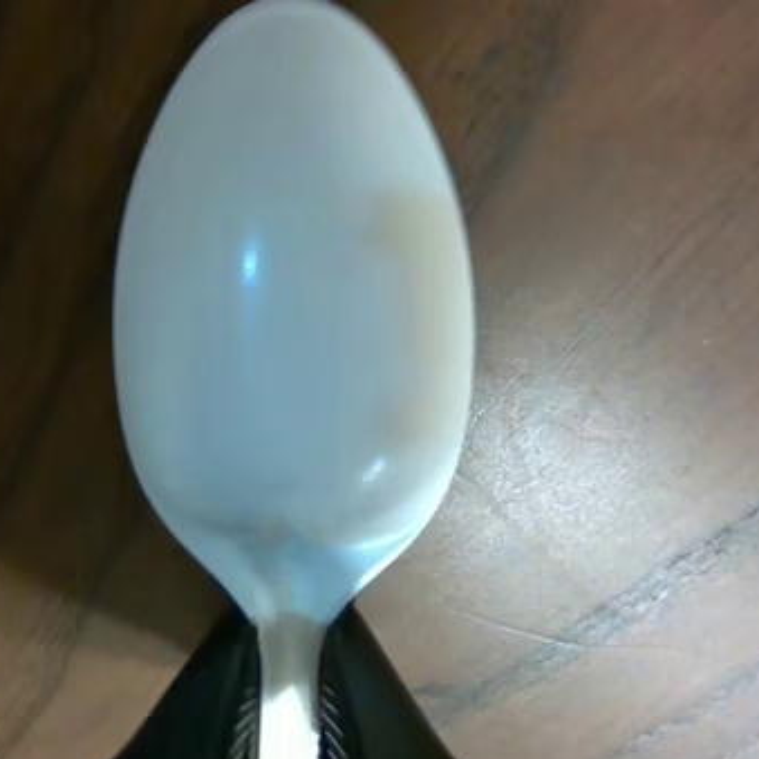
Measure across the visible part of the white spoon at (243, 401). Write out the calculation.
Actual size ≈ 3.6 cm
Edge pixels: (119, 401), (466, 401)
Size in pixels = 466 - 119 = 347 px
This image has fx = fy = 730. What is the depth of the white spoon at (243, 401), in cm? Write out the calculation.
Depth = focal length * actual size / size in pixels = 730 * 3.6 / 347 = 7.6 cm
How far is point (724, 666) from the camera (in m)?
0.098
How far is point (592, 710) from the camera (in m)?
0.102
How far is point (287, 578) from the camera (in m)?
0.084
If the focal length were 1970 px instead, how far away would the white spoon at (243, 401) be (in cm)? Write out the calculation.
Depth = focal length * actual size / size in pixels = 1970 * 3.6 / 347 = 20.4 cm
